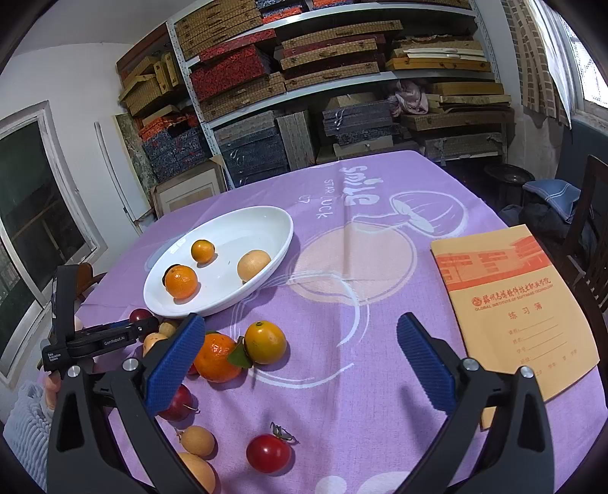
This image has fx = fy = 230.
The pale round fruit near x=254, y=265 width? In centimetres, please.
About 3.0cm
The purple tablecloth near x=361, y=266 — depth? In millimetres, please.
About 263mm
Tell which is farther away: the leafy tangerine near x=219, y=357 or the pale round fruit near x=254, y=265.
The pale round fruit
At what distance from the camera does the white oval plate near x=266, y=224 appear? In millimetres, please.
About 389mm
